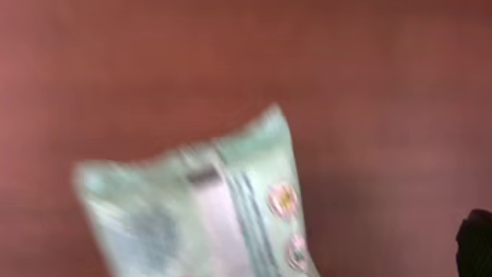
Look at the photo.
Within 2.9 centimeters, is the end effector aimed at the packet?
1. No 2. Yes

1

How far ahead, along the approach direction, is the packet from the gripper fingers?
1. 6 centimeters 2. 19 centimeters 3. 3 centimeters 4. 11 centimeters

1

